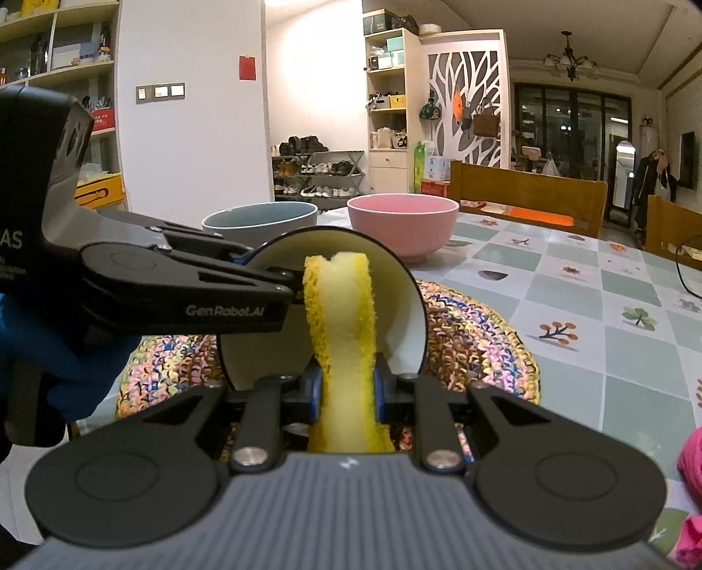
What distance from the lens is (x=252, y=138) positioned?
164.0 centimetres

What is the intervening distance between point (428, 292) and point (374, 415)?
0.829ft

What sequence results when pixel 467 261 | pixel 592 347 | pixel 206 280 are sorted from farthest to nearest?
pixel 467 261
pixel 592 347
pixel 206 280

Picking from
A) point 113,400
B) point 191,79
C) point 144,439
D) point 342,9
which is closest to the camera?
point 144,439

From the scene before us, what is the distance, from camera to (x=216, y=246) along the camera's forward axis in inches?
7.25

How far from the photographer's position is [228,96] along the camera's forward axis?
1444 millimetres

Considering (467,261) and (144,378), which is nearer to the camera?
(144,378)

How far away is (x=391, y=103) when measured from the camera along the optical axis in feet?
8.137

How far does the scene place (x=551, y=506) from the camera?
0.122 ft

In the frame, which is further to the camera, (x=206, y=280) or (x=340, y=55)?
(x=340, y=55)

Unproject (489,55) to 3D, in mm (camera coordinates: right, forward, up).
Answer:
(1185, 2003, 1891)

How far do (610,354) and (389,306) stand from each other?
0.782ft

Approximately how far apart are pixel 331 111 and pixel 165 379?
3055 mm

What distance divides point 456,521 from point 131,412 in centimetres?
23.0

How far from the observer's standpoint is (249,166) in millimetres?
1676

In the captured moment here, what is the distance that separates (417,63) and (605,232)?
313.3cm

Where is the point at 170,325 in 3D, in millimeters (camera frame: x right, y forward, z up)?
(-59, 99, -14)

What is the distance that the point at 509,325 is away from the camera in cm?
27.8

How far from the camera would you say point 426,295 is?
0.340 metres

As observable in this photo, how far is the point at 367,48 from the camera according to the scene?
2323 mm

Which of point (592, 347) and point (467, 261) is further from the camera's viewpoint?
point (467, 261)

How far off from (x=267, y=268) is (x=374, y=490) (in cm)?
13.3

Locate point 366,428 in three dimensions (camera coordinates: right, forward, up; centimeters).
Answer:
(0.7, 10.9, -5.1)
